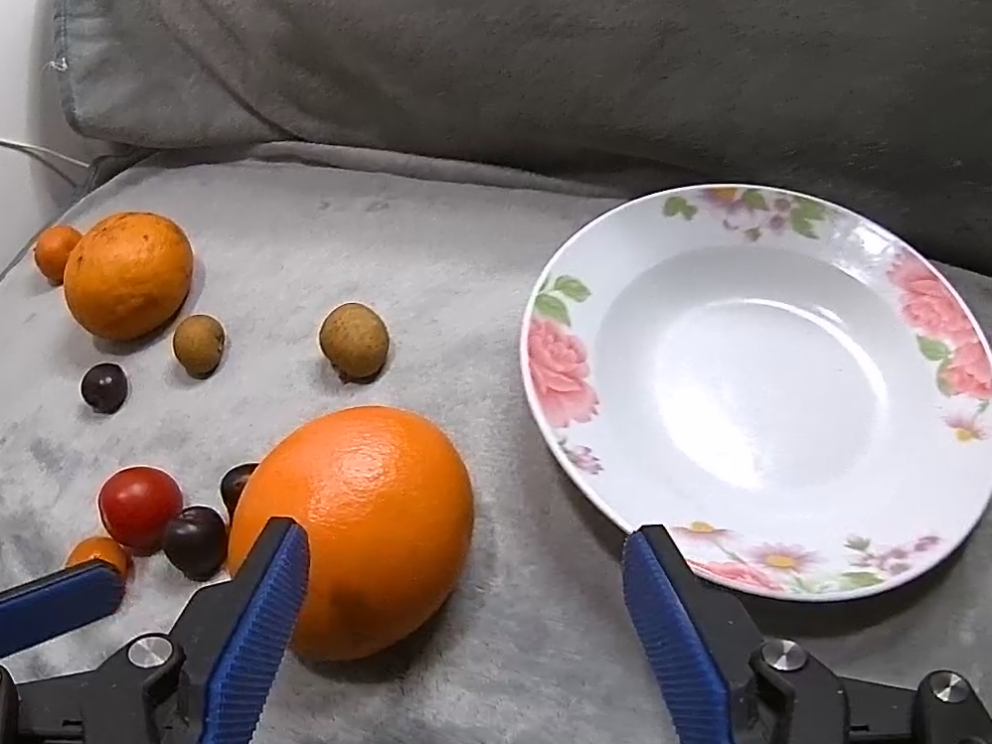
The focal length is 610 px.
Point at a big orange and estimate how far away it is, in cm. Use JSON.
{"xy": [376, 486], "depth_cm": 14.9}
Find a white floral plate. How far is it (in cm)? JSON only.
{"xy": [745, 370], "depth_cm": 21.0}
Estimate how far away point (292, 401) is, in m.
0.242
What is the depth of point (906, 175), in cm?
21.9
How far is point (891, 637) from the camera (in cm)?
14.1
